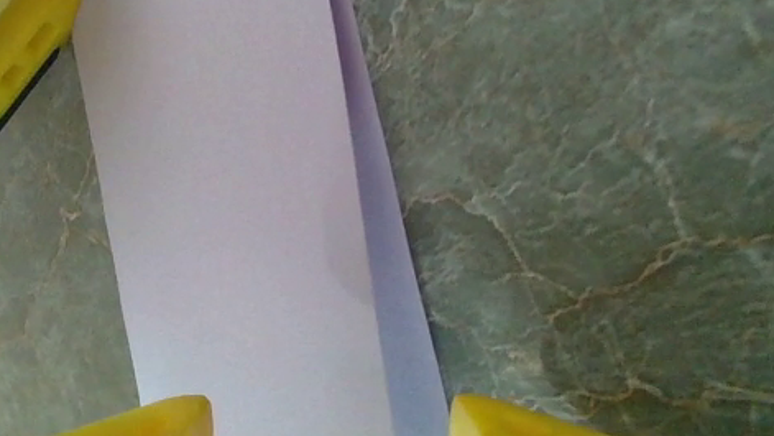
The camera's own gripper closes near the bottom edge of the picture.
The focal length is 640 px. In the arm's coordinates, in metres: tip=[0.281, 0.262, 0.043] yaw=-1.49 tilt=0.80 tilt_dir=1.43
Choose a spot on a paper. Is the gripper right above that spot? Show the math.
Paper: at (225, 171)
Spot straight below the gripper: (439, 356)
Error right in the picture ≈ -0.056 m
Error up in the picture ≈ 0.022 m
Picture right, in the arm's axes = (cos(yaw), sin(yaw)) = (cos(-1.49), sin(-1.49)) = (0.081, -0.997)
Picture up, in the arm's axes = (-sin(yaw), cos(yaw)) = (0.997, 0.081)
Move = error right × picture right + error up × picture up = -0.056 × (0.081, -0.997) + 0.022 × (0.997, 0.081) = (0.017, 0.058) m
Goal = tip + move = (0.281, 0.262) + (0.017, 0.058) = (0.298, 0.320) m
Length of the move = √(0.017² + 0.058²) = 0.060 m
Lined up (within 0.02 m)? 0.060 ≥ 0.02, so no
